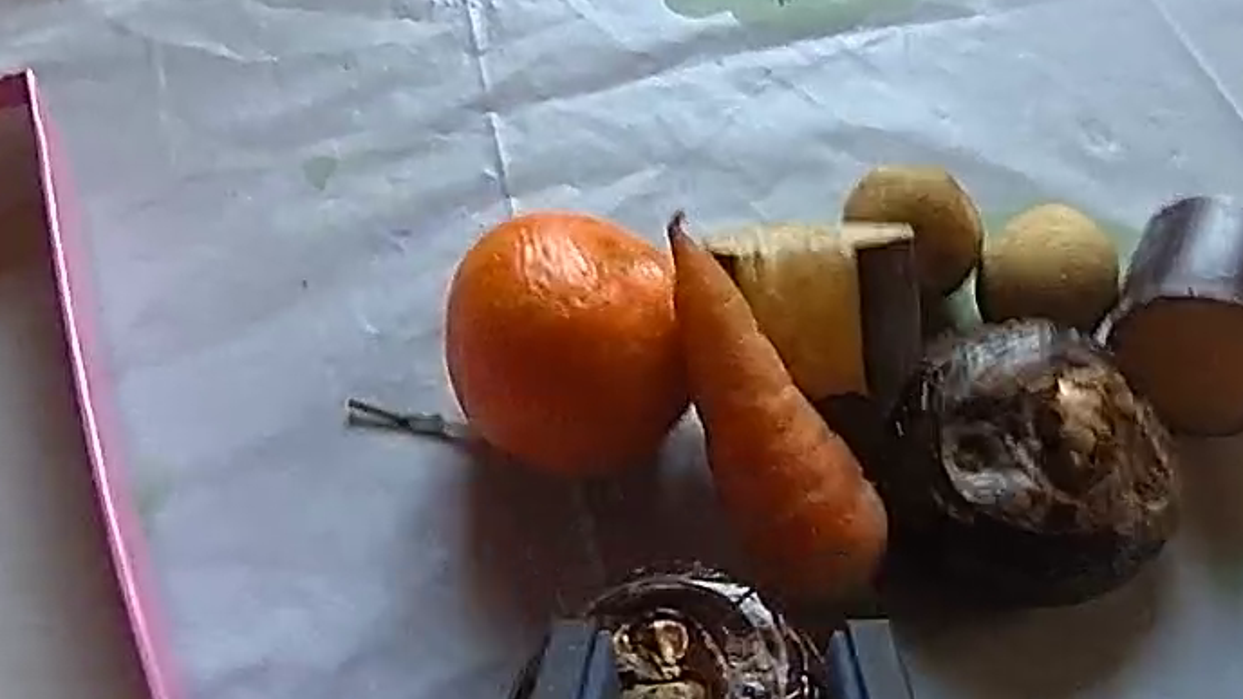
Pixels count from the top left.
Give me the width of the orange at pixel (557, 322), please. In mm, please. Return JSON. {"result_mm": 33}
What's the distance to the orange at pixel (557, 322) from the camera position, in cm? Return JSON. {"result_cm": 15.2}
